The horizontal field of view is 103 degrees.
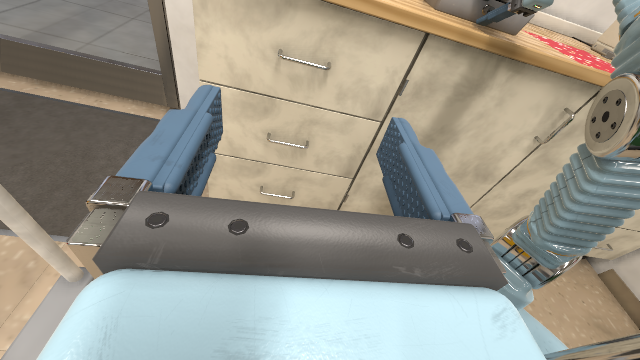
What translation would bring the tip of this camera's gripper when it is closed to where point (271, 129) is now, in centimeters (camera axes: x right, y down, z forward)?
(-13.8, -11.9, 61.8)

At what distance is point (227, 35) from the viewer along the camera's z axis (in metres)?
0.583

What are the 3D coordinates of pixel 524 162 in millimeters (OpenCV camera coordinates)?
(694, -59, 867)

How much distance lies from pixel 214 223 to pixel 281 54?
1.984 ft

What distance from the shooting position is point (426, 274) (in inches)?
2.43

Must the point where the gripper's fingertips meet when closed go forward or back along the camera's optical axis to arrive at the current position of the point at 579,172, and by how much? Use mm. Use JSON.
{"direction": "forward", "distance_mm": 202}

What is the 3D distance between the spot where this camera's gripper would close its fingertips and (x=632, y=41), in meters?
0.417

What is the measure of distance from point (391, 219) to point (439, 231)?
0.014 meters

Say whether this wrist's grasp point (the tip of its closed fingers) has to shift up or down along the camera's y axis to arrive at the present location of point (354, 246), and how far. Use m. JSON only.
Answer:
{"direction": "down", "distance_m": 0.049}

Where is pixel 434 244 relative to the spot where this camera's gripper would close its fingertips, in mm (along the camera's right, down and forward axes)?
(39, 50, -81)

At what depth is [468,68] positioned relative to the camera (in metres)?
0.639

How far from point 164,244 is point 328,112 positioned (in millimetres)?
706

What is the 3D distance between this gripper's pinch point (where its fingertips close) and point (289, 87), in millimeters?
569

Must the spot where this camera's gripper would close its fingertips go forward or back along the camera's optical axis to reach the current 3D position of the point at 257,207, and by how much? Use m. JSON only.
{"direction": "back", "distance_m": 0.084}

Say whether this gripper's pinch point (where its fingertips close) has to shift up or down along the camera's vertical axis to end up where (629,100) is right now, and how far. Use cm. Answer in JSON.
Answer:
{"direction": "up", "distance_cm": 5.1}

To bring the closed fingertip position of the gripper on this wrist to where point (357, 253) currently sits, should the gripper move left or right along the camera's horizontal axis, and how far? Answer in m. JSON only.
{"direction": "right", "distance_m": 0.017}

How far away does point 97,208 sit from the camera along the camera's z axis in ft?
0.223

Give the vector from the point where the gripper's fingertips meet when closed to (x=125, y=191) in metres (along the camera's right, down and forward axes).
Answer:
(-0.047, 0.036, -0.078)

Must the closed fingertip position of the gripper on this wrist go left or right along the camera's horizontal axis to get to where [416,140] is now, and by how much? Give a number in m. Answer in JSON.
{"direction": "right", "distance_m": 0.058}

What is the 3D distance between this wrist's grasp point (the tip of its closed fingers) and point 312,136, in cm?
64.5
